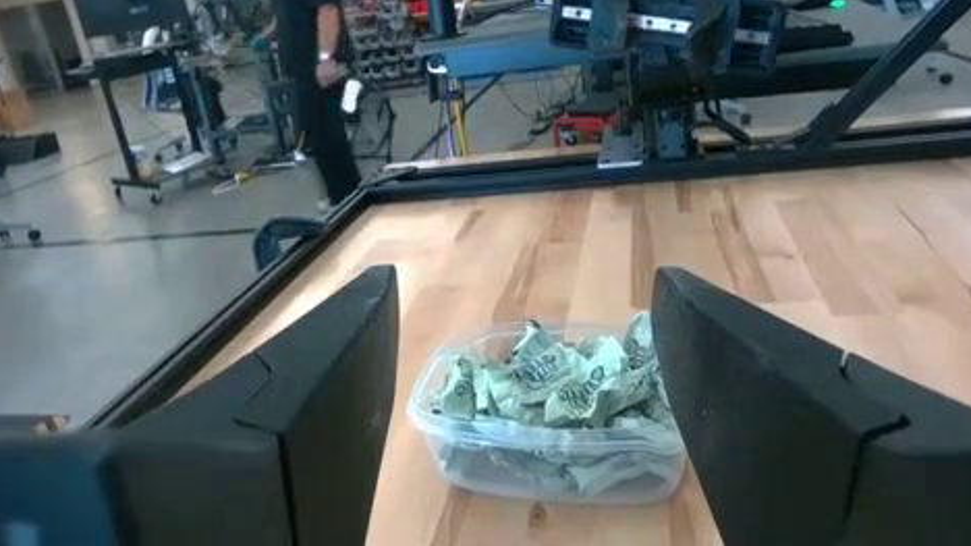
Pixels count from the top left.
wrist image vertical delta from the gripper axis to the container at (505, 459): Down: 164 mm
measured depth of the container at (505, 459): 298 mm
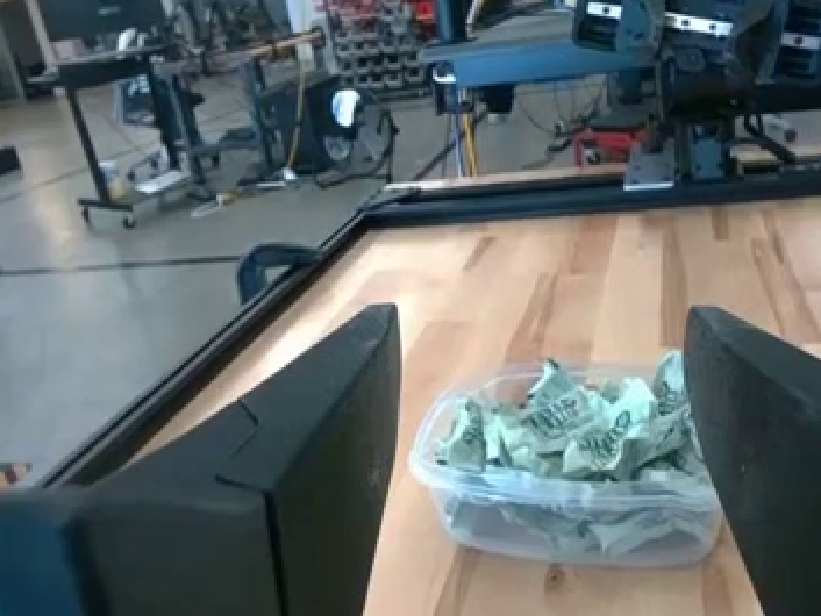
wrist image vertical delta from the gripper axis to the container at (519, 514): Down: 162 mm
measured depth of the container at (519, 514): 299 mm
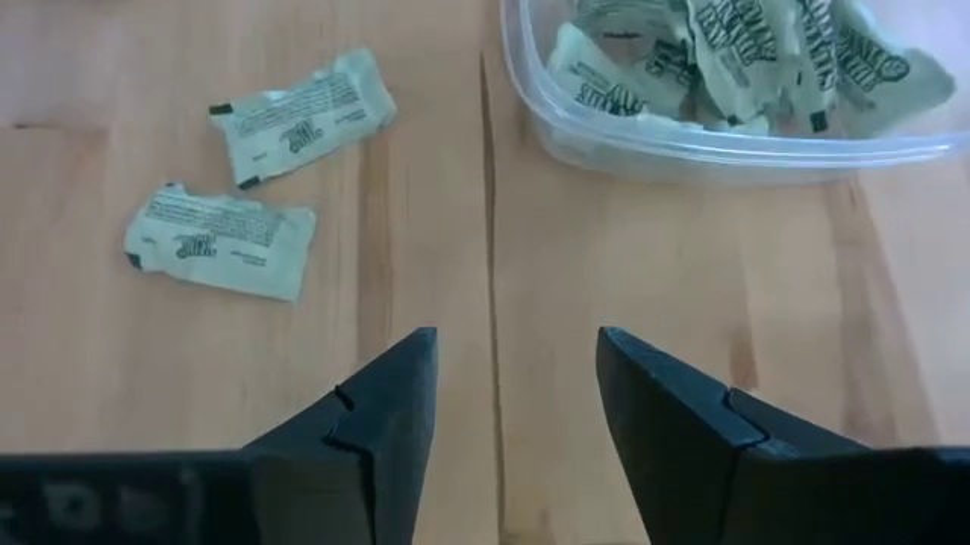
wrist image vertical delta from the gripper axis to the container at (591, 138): Up: 42 mm
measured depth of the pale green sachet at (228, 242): 158 mm
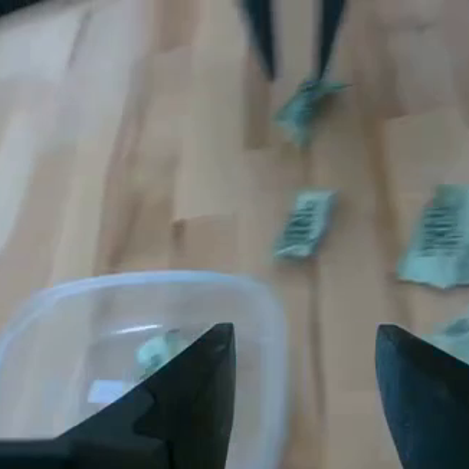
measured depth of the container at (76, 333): 268 mm
